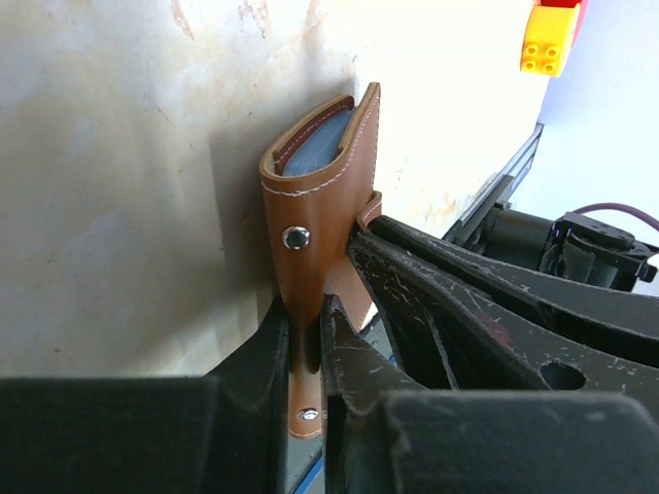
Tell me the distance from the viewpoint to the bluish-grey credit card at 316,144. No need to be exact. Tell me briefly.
Approximately 0.13 m.
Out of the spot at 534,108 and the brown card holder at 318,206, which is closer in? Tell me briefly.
Looks like the brown card holder at 318,206.
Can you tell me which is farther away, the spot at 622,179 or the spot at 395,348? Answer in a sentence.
The spot at 622,179 is more distant.
